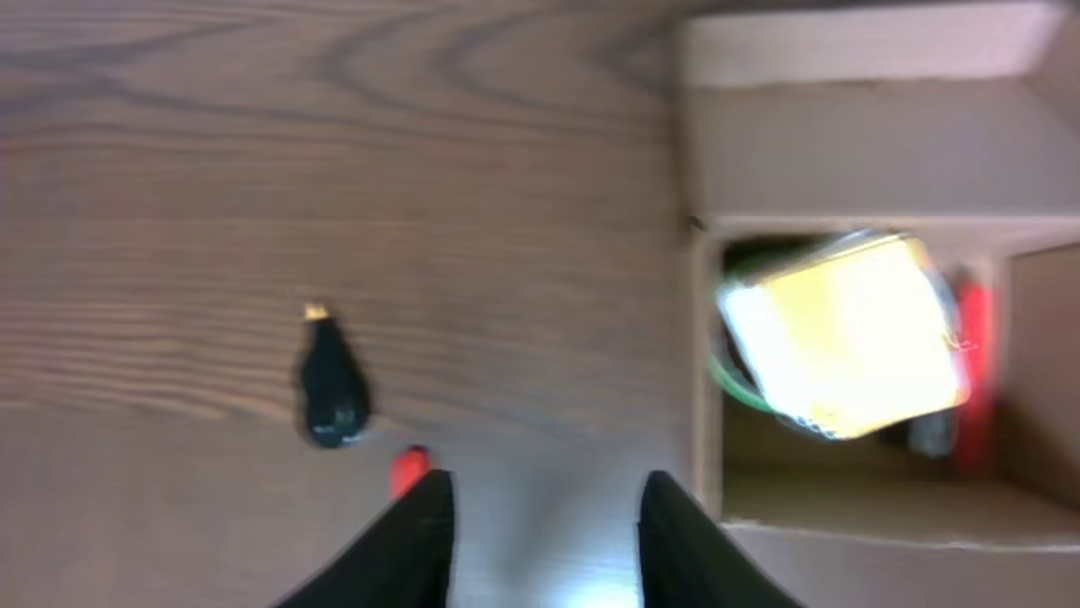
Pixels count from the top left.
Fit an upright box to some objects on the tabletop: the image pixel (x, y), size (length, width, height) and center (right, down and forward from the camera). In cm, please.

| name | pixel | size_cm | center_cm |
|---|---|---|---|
| small black bottle | [334, 389] | [9.6, 4.4, 1.9] | [-13.8, 4.6, 37.2] |

